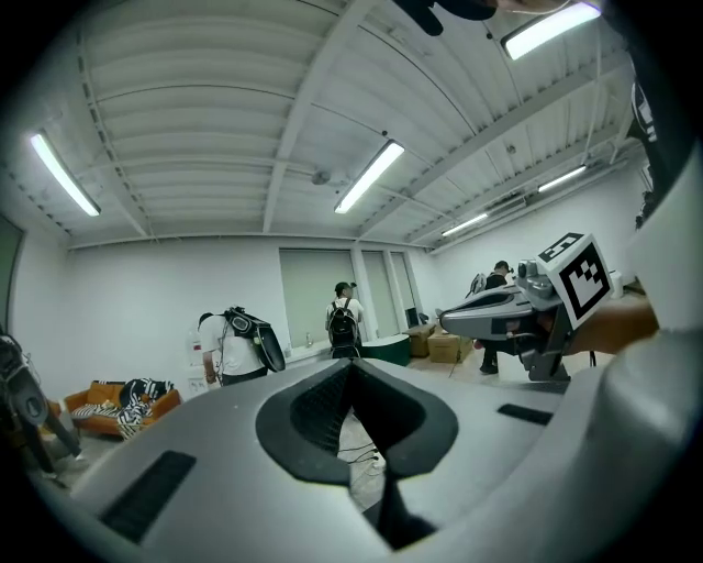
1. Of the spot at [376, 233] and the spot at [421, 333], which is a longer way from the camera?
the spot at [376, 233]
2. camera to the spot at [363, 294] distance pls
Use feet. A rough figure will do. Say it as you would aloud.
eleven feet
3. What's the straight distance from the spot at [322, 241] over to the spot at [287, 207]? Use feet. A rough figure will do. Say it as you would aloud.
four feet
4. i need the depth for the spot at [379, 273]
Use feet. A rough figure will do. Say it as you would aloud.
thirteen feet
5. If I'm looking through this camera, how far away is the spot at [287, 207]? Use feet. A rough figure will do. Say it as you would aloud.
eight feet
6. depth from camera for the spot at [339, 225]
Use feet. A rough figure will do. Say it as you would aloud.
eleven feet
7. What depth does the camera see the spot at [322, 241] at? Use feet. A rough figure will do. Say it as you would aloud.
eleven feet
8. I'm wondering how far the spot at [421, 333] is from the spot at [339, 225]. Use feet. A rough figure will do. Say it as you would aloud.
nine feet
